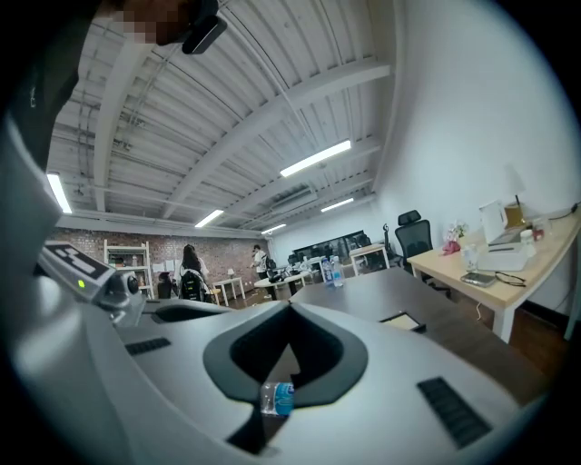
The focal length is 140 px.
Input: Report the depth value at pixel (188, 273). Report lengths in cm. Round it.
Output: Roughly 149 centimetres.
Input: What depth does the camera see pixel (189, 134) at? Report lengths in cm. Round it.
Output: About 148 centimetres.
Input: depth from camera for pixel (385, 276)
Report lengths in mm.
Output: The camera is 779 millimetres from pixel (385, 276).
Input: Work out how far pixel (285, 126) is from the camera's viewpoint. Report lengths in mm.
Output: The depth is 1898 millimetres.
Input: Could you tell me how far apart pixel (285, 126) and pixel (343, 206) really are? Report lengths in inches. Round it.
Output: It comes to 129 inches.
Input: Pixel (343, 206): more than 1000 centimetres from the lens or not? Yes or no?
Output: no
